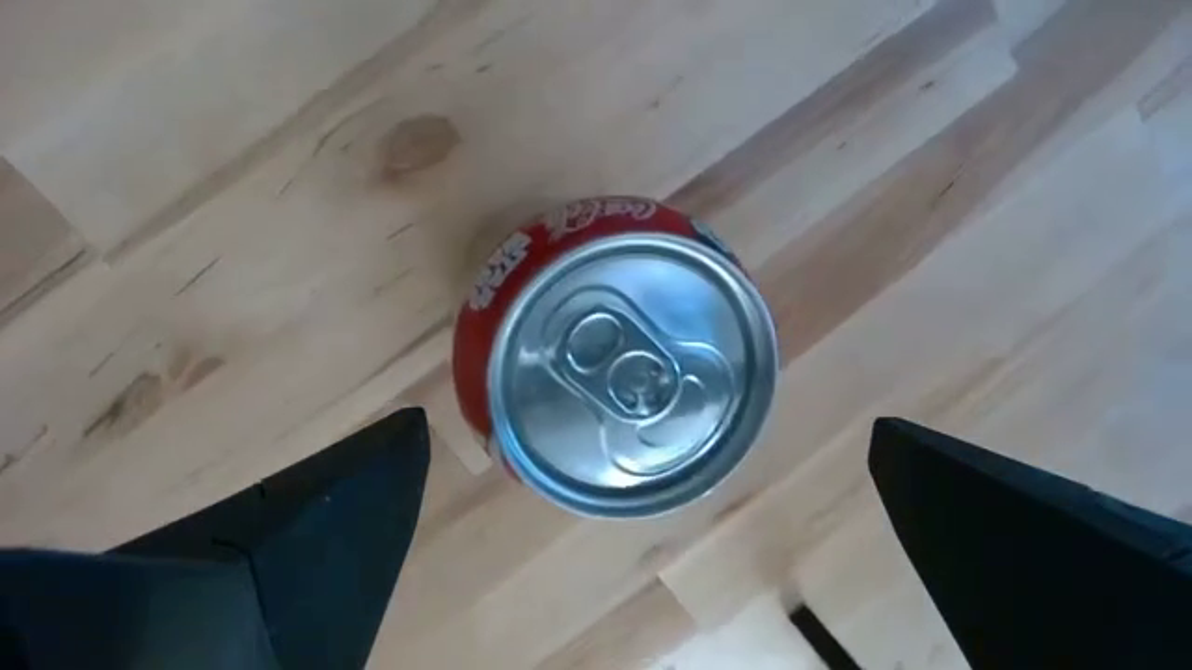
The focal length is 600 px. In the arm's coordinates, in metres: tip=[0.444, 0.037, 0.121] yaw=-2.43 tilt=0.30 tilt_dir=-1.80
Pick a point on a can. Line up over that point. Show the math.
Can: pixel (615, 356)
Spot straight below the gripper: (609, 384)
Offset right in the image: about 0.001 m
Offset up in the image: about 0.007 m
Image right, in the arm's axes = (cos(yaw), sin(yaw)) = (cos(-2.43), sin(-2.43)) = (-0.757, -0.653)
Image up, in the arm's axes = (-sin(yaw), cos(yaw)) = (0.653, -0.757)
Move = offset right * image right + offset up * image up = 0.001 * (-0.757, -0.653) + 0.007 * (0.653, -0.757) = (0.004, -0.006) m
New position = tip + move = (0.444, 0.037) + (0.004, -0.006) = (0.448, 0.031) m
Distance to move = sqrt(0.004^2 + (-0.006)^2) = 0.007 m
Already lined up (within 0.02 m)? 0.007 < 0.02, so yes
